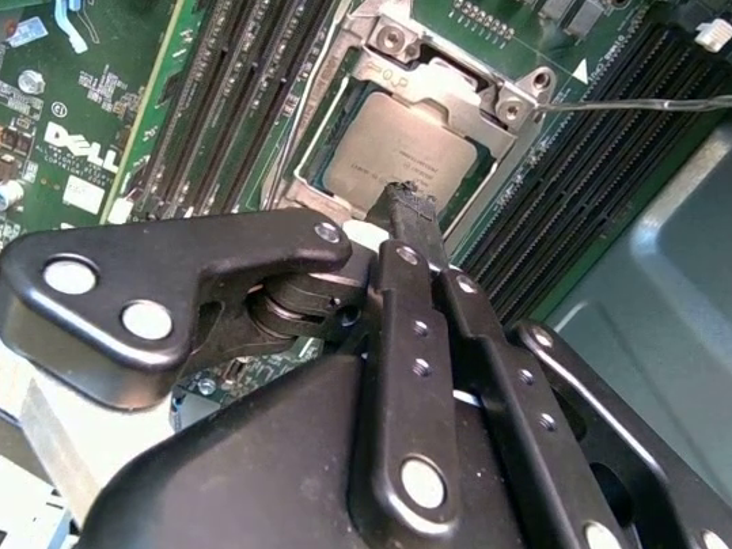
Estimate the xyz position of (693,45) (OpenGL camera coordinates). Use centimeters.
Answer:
(10.1, 7.0, -16.2)

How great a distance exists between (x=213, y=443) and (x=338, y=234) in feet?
0.196

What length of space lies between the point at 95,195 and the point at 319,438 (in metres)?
0.164

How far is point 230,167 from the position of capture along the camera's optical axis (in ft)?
0.613

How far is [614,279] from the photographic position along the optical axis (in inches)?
7.95

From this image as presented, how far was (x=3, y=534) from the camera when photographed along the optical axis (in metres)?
0.222

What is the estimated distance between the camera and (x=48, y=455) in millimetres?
68

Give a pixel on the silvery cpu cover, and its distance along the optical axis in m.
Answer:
(436, 78), 0.166 m

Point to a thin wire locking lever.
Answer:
(662, 103)

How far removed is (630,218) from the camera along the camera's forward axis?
7.95 inches

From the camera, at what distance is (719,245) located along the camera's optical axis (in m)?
0.172

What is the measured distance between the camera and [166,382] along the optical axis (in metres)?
0.069

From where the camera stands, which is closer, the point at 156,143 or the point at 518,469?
the point at 518,469

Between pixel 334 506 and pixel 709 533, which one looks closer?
pixel 334 506

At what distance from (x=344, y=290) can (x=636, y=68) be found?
13.3 centimetres

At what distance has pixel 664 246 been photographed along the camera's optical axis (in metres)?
0.192

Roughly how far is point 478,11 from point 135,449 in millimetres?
155

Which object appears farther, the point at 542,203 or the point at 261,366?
the point at 261,366

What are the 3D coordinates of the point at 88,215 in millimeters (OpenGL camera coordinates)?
(-105, 22, -200)
